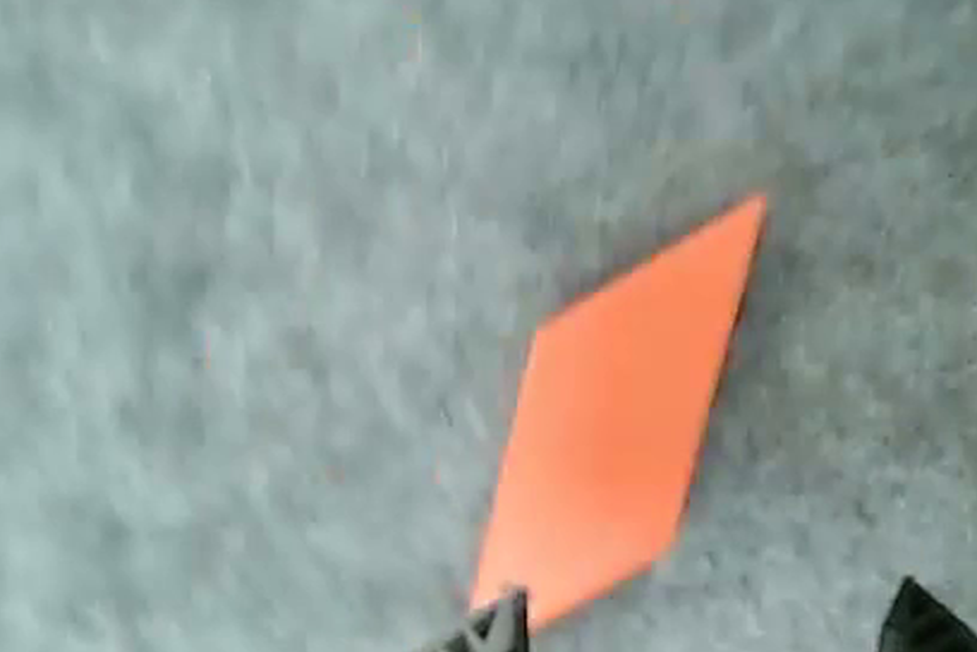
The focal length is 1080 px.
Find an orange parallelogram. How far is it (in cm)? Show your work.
Position in the image: (616, 413)
Opposite edges: (523, 377), (705, 428)
Apparent span = √((705 − 523)² + (428 − 377)²) = 189 px
Real span ≈ 2.5 cm
Distance = focal length × real span ÷ apparent span = 1080 × 2.5 ÷ 189 = 14.3 cm
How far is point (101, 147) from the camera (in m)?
0.146
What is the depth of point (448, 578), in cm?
15.9
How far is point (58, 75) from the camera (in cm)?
14.4
